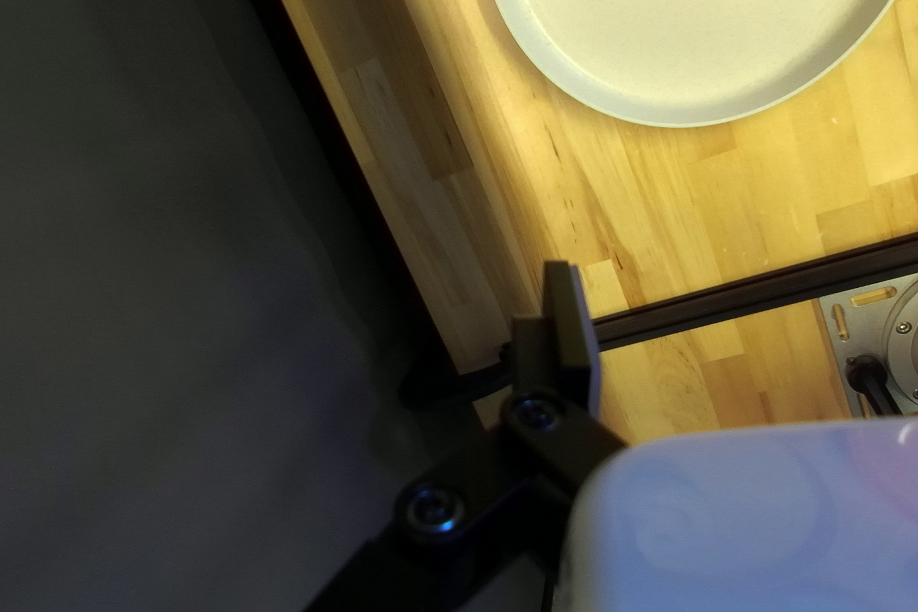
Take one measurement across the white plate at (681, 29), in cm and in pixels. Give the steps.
True size: about 21.3 cm
Edge pixels: (511, 31), (867, 31)
Size in the image = 867 - 511 = 356 px
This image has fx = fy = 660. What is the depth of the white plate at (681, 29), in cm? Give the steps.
Depth = focal length * true size / size in the image = 660 * 21.3 / 356 = 39.5 cm
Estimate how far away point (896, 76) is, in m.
0.406
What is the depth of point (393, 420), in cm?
64.3
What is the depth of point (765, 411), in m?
0.516
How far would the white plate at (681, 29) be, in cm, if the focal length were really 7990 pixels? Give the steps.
Depth = focal length * true size / size in the image = 7990 * 21.3 / 356 = 478.1 cm
